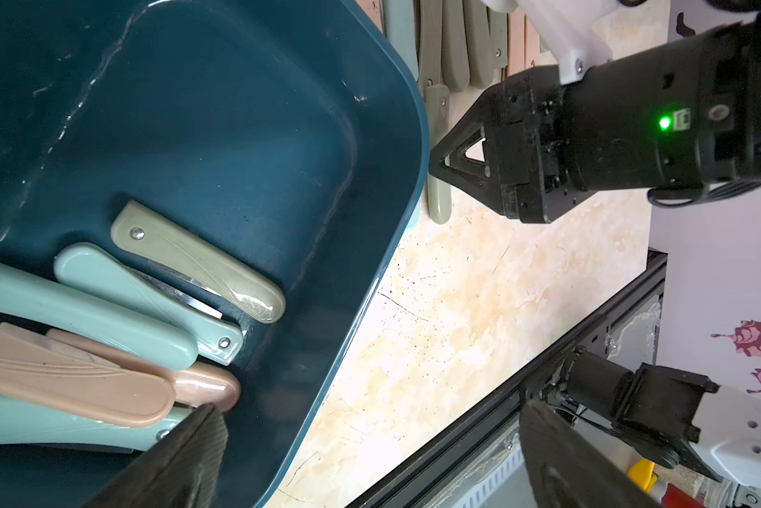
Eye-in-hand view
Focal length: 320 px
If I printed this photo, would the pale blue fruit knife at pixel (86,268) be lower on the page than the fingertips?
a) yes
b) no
b
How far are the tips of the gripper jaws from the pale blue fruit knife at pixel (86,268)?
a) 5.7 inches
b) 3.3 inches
a
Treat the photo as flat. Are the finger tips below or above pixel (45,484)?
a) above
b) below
a
